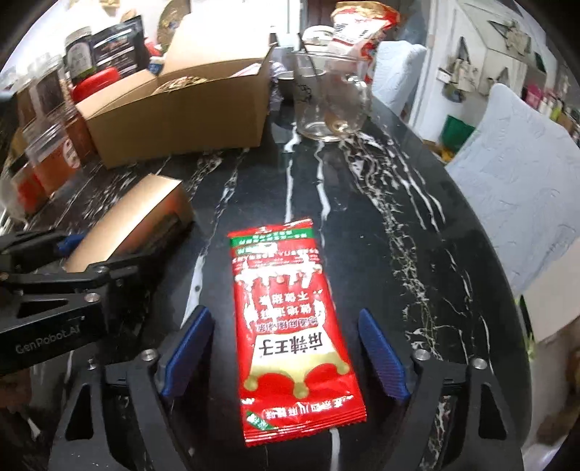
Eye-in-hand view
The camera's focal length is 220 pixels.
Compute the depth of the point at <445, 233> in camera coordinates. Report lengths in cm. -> 16.2 cm
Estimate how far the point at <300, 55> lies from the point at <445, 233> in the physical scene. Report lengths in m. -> 0.224 m
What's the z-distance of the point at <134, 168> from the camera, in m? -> 0.226 m
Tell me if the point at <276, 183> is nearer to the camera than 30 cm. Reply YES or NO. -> YES
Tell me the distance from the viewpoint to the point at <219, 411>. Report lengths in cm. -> 8.8 cm
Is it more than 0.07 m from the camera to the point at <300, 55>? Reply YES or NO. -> YES
